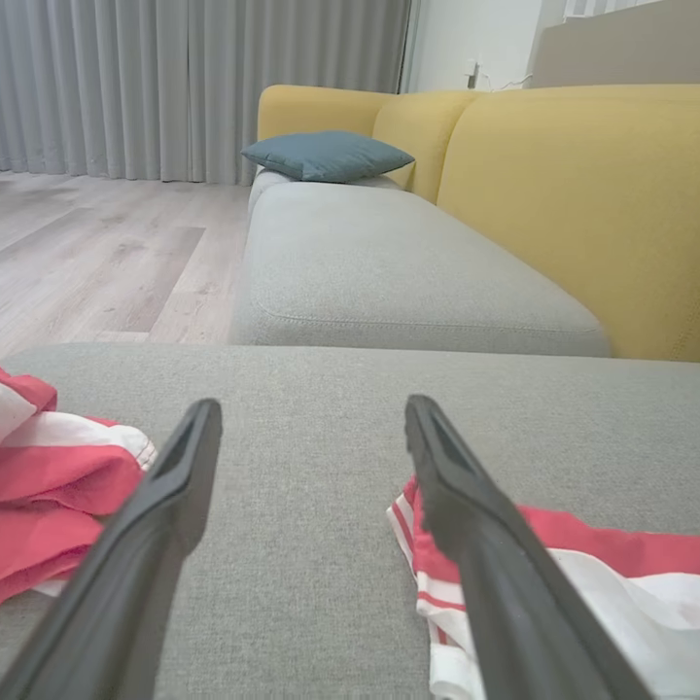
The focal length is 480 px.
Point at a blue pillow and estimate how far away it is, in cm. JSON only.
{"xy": [325, 157], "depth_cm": 162.3}
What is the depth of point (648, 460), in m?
0.331
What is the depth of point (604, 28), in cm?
123.8
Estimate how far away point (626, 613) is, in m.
0.182
